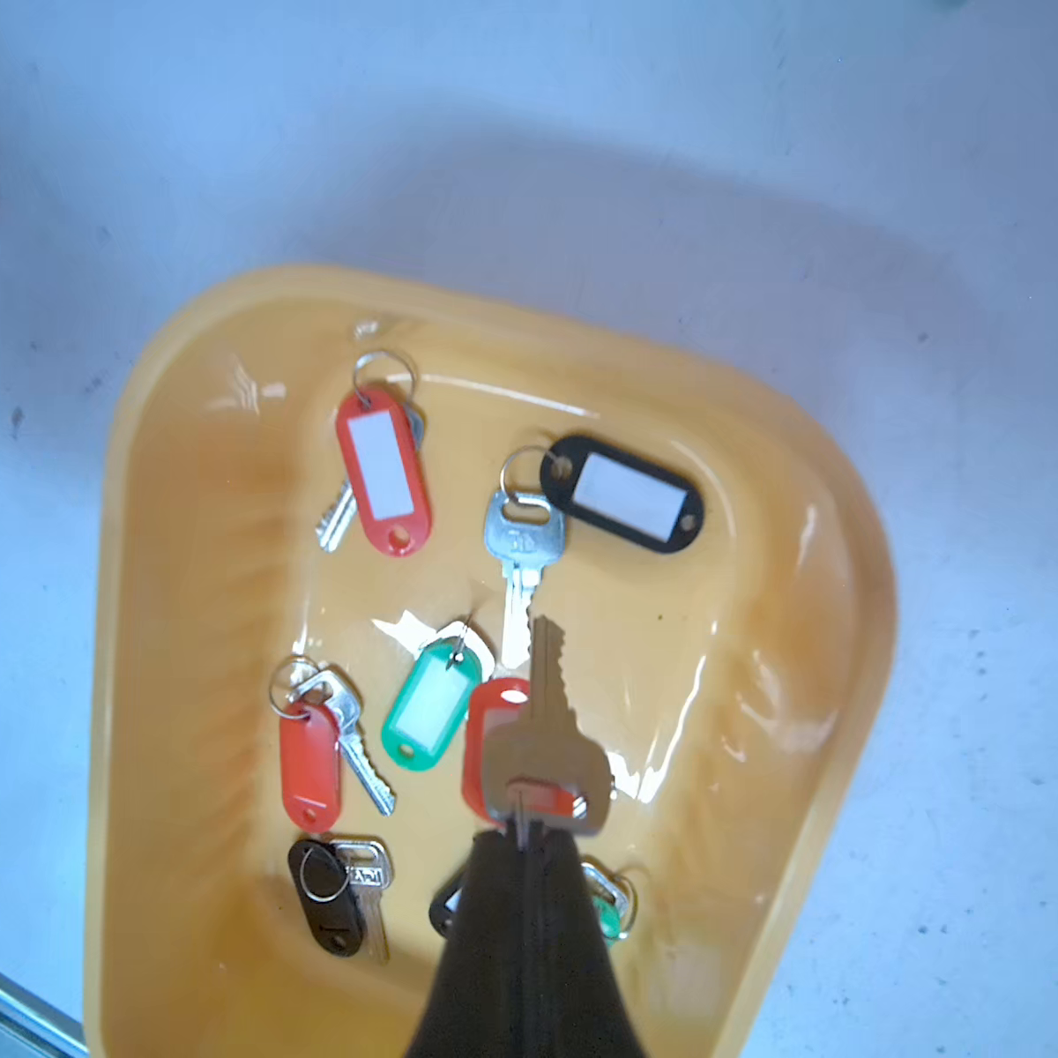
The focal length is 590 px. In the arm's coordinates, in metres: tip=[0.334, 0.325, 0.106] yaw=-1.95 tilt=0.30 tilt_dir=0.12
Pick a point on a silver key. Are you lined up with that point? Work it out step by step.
Silver key: at (549, 733)
Spot straight below the gripper: (585, 639)
Error right in the picture ≈ -0.001 m
Error up in the picture ≈ 0.015 m (measured parallel to the ground, though from here the point appears below the landing spot)
Picture right, in the arm's axes = (cos(yaw), sin(yaw)) = (cos(-1.95), sin(-1.95)) = (-0.370, -0.929)
Picture up, in the arm's axes = (-sin(yaw), cos(yaw)) = (0.929, -0.370)
Move = error right × picture right + error up × picture up = -0.001 × (-0.370, -0.929) + 0.015 × (0.929, -0.370) = (0.014, -0.005) m
New position = tip + move = (0.334, 0.325) + (0.014, -0.005) = (0.348, 0.320) m
Distance to move = √(0.014² + (-0.005)²) = 0.015 m
Lined up (within 0.02 m)? 0.015 < 0.02, so yes
